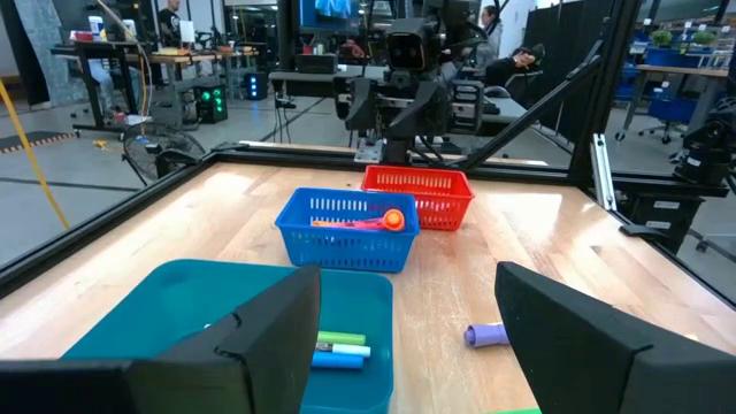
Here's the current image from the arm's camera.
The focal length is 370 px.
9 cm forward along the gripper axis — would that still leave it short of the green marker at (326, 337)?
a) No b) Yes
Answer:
b
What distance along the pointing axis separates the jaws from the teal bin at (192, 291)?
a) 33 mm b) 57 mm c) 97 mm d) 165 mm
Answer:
d
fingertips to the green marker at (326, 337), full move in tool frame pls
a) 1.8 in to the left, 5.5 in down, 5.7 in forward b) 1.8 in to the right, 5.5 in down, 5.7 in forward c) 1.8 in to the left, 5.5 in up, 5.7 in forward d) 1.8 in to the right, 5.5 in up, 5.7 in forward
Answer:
a
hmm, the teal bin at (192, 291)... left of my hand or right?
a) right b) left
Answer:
b
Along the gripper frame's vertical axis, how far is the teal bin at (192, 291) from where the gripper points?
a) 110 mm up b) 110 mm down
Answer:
b
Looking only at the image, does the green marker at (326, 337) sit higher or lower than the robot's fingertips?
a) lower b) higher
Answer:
a
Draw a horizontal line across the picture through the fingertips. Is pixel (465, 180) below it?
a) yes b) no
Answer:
b
